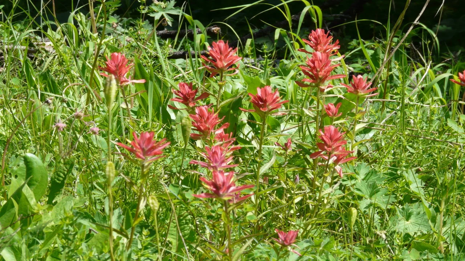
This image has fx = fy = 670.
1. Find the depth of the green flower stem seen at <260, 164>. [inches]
41.7 inches
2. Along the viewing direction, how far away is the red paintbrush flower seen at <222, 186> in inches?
30.3 inches
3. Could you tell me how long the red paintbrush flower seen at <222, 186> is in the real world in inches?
2.8 inches
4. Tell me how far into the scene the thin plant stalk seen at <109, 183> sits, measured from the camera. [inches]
29.9 inches
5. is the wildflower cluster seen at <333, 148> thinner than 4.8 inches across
Yes
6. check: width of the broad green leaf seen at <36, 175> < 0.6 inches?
No
